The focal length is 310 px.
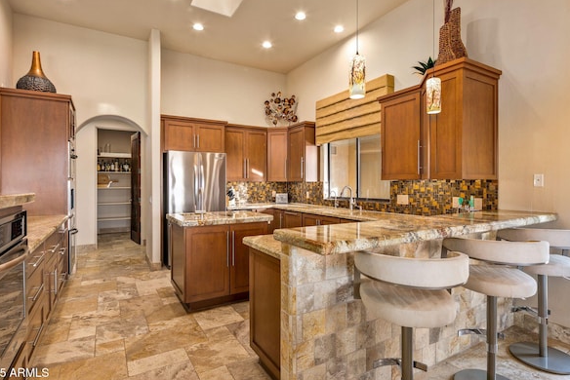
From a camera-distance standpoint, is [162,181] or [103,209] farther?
[103,209]

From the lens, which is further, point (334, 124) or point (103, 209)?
point (103, 209)

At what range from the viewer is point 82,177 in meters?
6.03

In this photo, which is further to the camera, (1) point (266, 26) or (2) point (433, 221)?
(1) point (266, 26)

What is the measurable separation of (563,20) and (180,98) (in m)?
5.23

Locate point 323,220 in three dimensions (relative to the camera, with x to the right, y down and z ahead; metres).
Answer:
(0.52, 0.41, 4.20)

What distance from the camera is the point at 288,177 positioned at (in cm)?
593

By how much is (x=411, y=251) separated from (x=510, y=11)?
261 centimetres

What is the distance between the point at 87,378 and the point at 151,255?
2.86m

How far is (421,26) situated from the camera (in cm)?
378

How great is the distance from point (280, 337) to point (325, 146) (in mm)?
4078

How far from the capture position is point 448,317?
4.72ft

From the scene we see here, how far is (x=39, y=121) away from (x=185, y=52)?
275cm

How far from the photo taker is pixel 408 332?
60.8 inches

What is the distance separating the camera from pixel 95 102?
16.2ft

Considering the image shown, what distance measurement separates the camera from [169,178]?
4.84 m

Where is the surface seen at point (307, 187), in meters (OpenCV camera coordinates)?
(0.43, -0.05, 5.81)

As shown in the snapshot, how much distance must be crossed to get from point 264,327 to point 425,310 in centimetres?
115

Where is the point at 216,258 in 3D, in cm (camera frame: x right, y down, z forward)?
(-72, 72, 330)

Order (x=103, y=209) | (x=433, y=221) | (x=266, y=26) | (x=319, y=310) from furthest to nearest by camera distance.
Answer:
(x=103, y=209), (x=266, y=26), (x=433, y=221), (x=319, y=310)

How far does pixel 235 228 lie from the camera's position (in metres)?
3.38

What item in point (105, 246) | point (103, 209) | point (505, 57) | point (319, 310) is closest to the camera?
point (319, 310)

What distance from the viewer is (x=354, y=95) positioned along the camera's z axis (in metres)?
2.41
